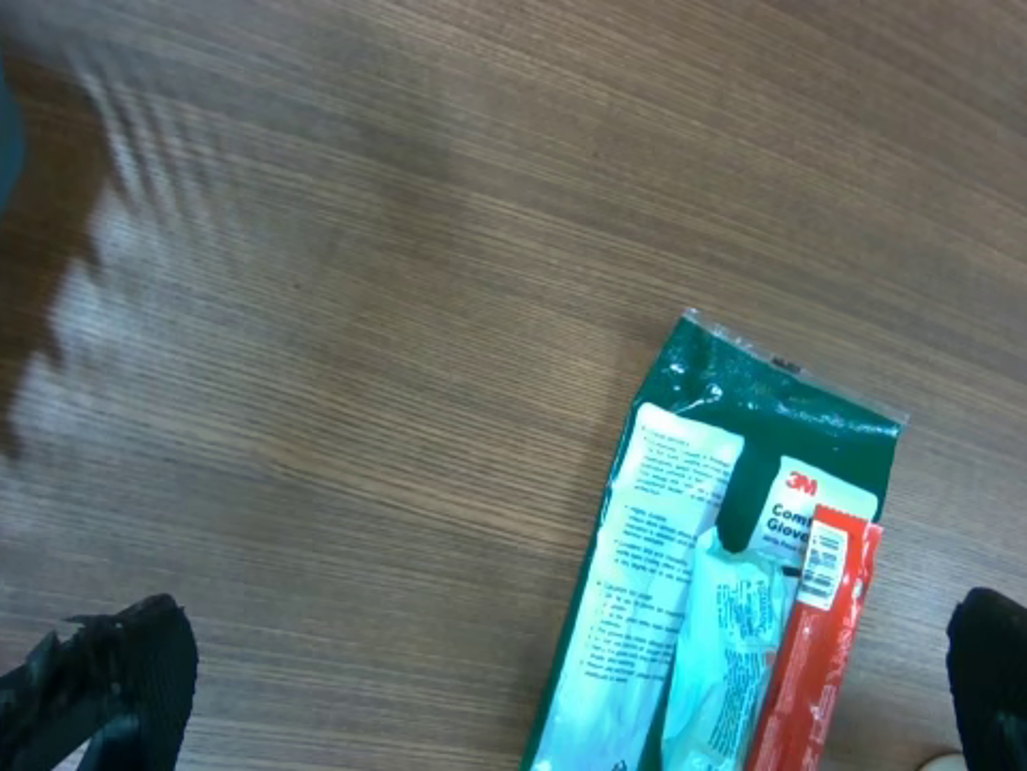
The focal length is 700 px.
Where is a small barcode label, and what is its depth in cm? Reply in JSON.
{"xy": [826, 555], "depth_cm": 27.9}
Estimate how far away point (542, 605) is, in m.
0.297
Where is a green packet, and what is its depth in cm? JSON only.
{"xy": [749, 446], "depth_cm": 31.3}
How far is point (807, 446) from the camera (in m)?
0.323
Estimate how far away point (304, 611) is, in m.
0.270
